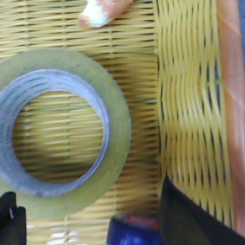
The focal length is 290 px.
Q1. For the tape at (46, 131), what's the left/right correction for the gripper (millimetres)? Answer in JSON. Count right as positive.
A1. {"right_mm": -36}

Q2. where's the yellow basket at (198, 103) from the tool tip, lateral vertical and depth
Measure in millimetres. Answer in JSON. Use signs: + is right and up and forward.
A2. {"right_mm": 72, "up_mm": 20, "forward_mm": 90}

Q3. Estimate depth: the tape at (46, 131). Measure in millimetres. Answer in JSON.
A3. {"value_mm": 242}

